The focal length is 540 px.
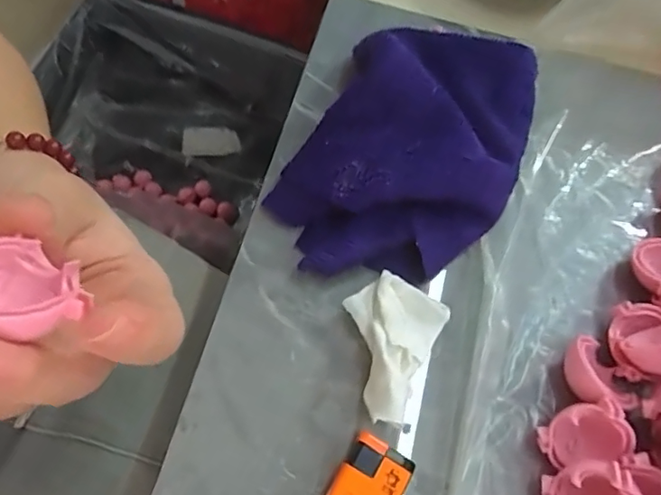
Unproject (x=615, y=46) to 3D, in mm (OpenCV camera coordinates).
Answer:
(145, -102, 274)

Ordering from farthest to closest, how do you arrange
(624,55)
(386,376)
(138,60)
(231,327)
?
(138,60) → (624,55) → (231,327) → (386,376)

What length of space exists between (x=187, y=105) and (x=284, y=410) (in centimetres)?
84.5

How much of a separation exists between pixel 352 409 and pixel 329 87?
0.152 metres

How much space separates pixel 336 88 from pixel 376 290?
107 millimetres

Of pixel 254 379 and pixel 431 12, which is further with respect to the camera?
pixel 431 12

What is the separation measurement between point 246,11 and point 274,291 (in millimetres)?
970

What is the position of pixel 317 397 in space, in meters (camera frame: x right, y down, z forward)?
(-0.005, 0.058, 0.208)

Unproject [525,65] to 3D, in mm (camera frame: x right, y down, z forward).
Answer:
(90, -84, 248)

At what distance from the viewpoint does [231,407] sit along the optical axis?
0.672ft

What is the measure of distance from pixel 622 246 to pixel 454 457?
125mm

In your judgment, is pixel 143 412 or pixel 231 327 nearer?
pixel 231 327

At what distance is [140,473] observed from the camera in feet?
1.105

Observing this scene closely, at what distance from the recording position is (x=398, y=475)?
188mm

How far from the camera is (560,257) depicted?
23.8 centimetres

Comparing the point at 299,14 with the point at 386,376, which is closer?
the point at 386,376

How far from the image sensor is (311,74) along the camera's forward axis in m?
0.267

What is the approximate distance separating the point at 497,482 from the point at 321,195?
12.9cm

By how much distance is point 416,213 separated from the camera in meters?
0.221

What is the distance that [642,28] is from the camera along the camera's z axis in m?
0.267

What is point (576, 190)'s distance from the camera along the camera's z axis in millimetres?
251

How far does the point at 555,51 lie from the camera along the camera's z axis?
0.281 metres

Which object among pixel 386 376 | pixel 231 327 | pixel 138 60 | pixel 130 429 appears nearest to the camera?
pixel 386 376
